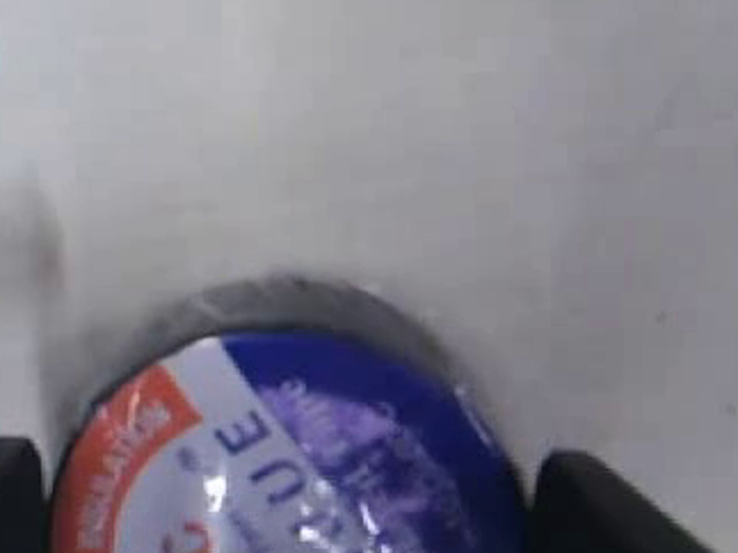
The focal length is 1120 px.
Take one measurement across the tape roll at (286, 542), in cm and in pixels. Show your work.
Actual size: about 4.0 cm
Edges: (53, 526), (522, 526)
Size in the image = 522 - 53 = 469 px
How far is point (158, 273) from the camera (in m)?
0.13
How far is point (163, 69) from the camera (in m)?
0.12
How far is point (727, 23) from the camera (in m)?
0.12
